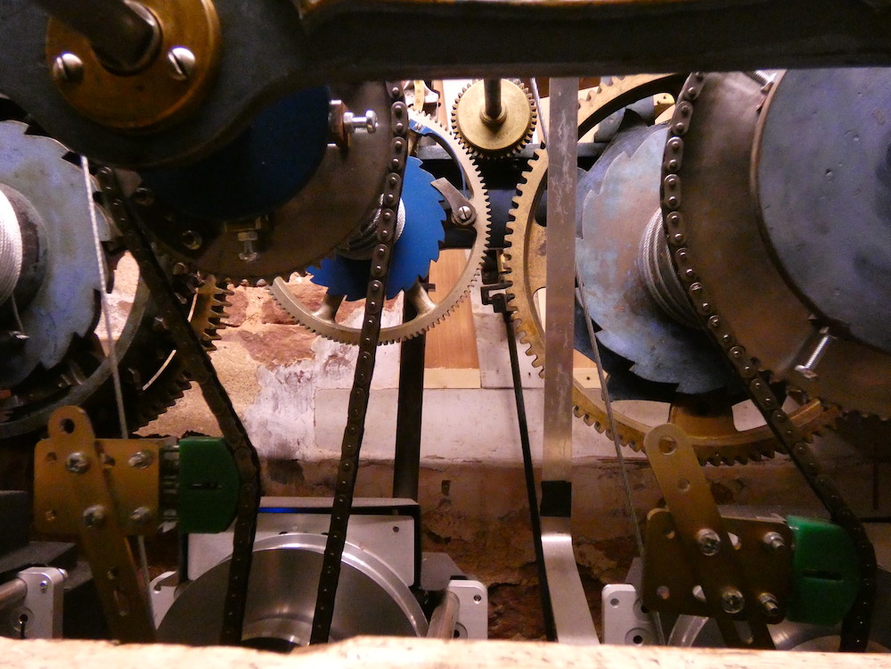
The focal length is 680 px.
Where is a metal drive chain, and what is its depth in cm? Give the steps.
Position in the image: (755, 375)
Edges: (679, 99), (866, 643)
Size in the image = sqrt((866 - 679)^2 + (643 - 99)^2) = 575 px
Actual size: about 37.3 cm
Depth = focal length * actual size / size in the image = 680 * 37.3 / 575 = 44.1 cm
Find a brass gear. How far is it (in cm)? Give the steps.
Position in the image: (530, 321)
Edges: (538, 152), (712, 463)
Size in the image = sqrt((712 - 538)^2 + (463 - 152)^2) = 356 px
Actual size: about 31.7 cm
Depth = focal length * actual size / size in the image = 680 * 31.7 / 356 = 60.6 cm
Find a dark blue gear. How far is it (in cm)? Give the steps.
Position in the image: (404, 246)
Edges: (346, 298), (440, 196)
Size in the image = sqrt((440 - 346)^2 + (298 - 196)^2) = 139 px
Actual size: about 12.9 cm
Depth = focal length * actual size / size in the image = 680 * 12.9 / 139 = 63.1 cm
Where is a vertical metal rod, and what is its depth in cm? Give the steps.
Position in the image: (559, 368)
Edges: (559, 78), (564, 640)
Size in the image = sqrt((564 - 559)^2 + (640 - 78)^2) = 562 px
Actual size: about 38.8 cm
Depth = focal length * actual size / size in the image = 680 * 38.8 / 562 = 46.9 cm
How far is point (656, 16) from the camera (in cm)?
28.0
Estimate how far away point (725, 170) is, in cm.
46.5
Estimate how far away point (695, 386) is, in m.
0.591
